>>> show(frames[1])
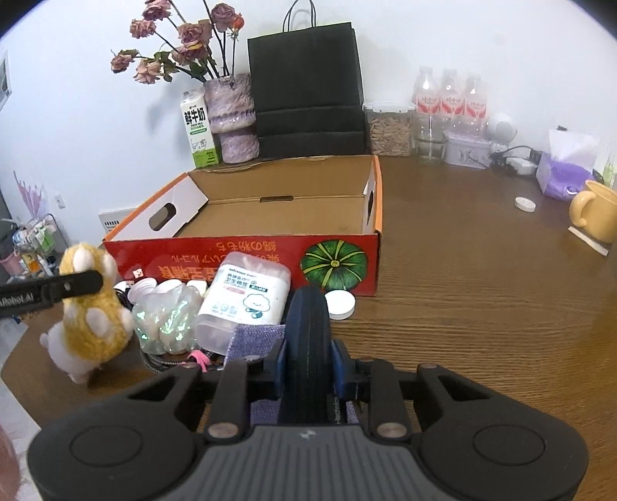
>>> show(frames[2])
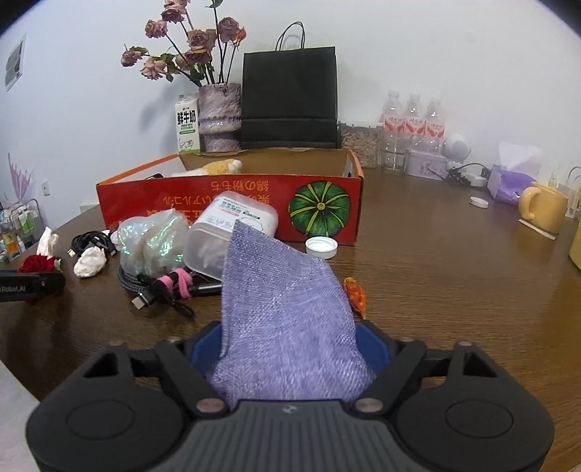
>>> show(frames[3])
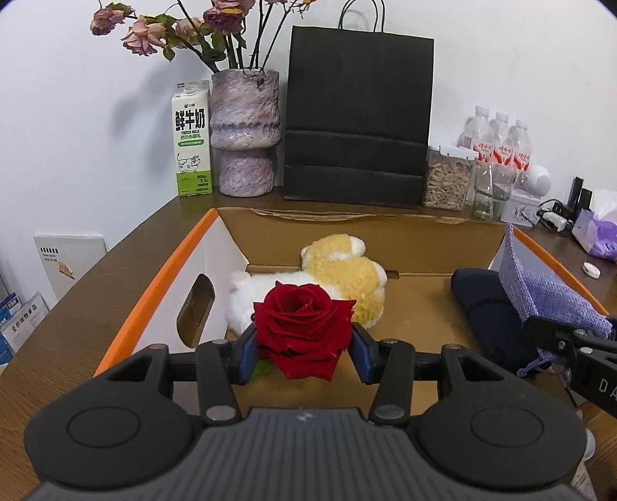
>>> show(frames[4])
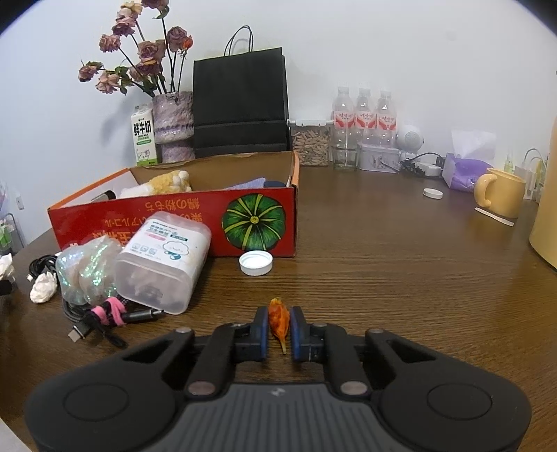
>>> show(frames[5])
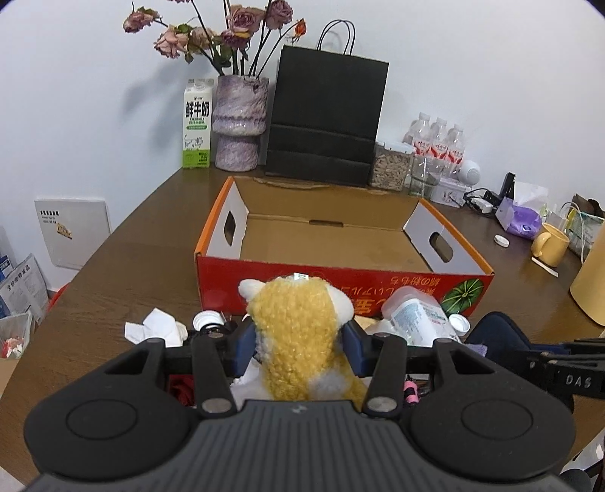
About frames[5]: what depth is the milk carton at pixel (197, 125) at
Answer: The depth is 613 mm.
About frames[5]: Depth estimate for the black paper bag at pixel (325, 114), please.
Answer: Maybe 601 mm.
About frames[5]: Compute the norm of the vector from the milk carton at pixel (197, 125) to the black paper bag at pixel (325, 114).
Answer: Best guess: 314 mm.
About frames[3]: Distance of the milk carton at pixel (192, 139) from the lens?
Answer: Its depth is about 488 mm.
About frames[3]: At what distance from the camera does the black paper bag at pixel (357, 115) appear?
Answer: Around 446 mm.
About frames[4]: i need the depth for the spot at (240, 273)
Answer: Looks like 234 mm.
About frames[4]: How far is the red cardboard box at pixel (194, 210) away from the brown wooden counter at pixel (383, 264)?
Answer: Roughly 187 mm in a straight line.
